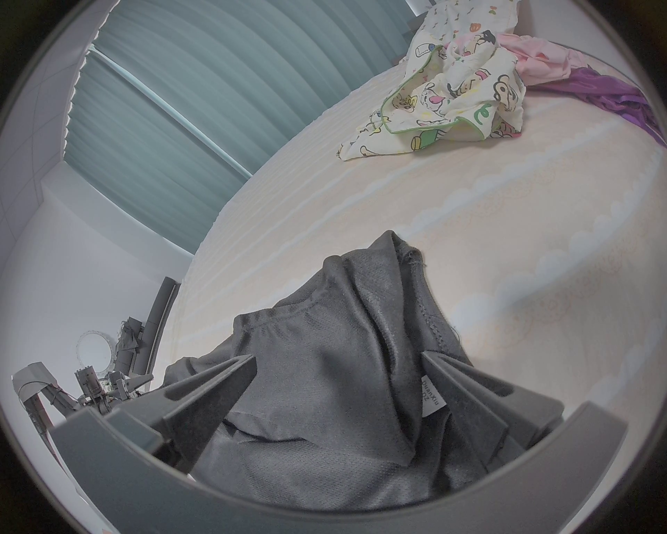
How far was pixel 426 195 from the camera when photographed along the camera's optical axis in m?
0.14

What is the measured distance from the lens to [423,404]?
7.2cm

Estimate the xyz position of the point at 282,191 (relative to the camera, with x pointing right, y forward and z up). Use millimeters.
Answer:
(-117, 395, 177)

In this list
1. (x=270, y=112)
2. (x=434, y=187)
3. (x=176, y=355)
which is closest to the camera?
(x=434, y=187)

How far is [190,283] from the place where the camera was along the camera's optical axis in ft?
2.26

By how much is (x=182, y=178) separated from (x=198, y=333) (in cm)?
179.4

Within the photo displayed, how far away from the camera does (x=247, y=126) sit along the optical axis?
1077mm

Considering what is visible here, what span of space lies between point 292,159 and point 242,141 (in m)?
1.07

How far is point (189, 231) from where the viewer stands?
1.82 metres

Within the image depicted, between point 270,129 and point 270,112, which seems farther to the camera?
point 270,129

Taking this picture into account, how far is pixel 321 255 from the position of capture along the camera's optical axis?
0.609ft

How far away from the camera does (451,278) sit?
0.10 meters

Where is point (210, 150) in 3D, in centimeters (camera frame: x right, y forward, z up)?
(-103.8, 116.8, 98.2)

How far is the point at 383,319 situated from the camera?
0.09m

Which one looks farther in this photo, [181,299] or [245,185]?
[245,185]

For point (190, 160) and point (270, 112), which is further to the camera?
point (190, 160)

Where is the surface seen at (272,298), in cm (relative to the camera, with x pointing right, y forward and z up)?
(-7.2, 20.5, -3.6)

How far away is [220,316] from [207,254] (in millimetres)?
541

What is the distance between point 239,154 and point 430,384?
1752mm

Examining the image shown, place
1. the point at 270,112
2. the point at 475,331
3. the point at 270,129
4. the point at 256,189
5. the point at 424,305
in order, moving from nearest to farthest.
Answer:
the point at 475,331 → the point at 424,305 → the point at 256,189 → the point at 270,112 → the point at 270,129

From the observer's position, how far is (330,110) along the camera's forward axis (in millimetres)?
748

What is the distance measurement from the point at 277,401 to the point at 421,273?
139 mm

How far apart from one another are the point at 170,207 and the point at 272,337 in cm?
232.5
